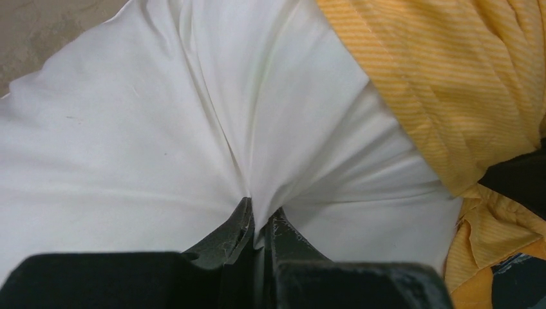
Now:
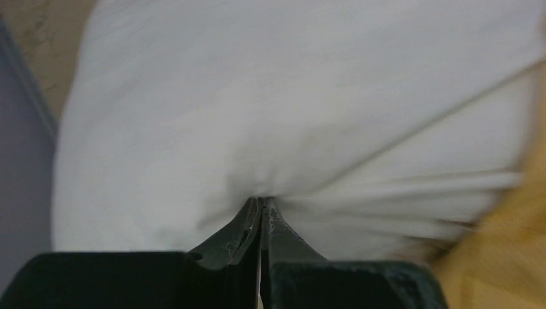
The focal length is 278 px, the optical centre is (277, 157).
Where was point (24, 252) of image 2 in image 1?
out of view
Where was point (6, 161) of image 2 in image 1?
out of view
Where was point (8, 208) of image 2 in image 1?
out of view
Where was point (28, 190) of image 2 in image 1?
out of view
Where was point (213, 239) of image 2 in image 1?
on the gripper
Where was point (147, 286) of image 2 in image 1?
on the gripper
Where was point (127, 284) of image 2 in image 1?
on the gripper
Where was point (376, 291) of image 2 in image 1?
on the gripper
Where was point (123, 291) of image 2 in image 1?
on the gripper
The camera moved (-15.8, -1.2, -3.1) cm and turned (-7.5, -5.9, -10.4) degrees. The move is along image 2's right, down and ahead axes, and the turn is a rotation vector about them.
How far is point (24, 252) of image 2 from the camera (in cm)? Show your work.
Same point in image 1: out of view, so can't triangulate
Estimated depth ≈ 37.7 cm
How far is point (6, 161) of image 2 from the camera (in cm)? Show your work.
Same point in image 1: out of view, so can't triangulate
Estimated depth ≈ 40.9 cm
